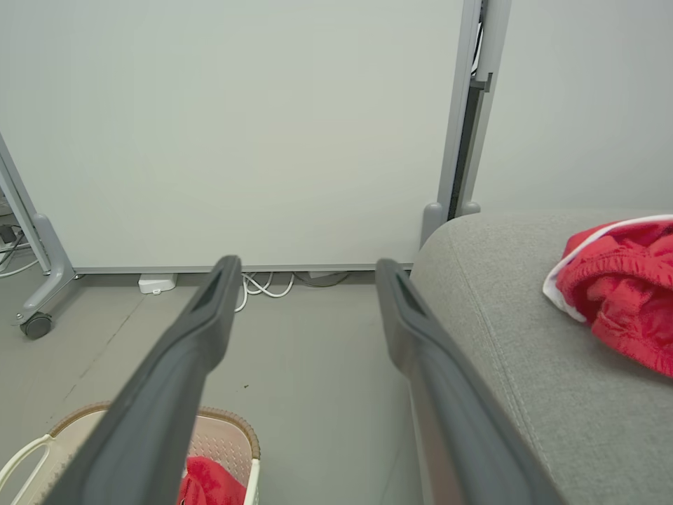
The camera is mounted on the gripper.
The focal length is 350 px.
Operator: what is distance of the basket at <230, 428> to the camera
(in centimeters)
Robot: Approx. 43.9 cm.
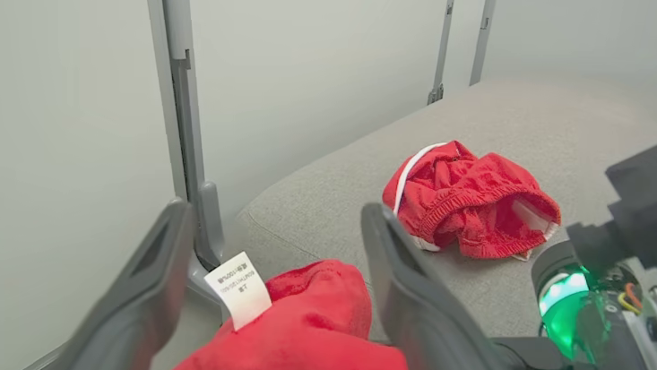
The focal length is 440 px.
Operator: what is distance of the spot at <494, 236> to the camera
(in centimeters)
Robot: Approx. 45.4 cm.
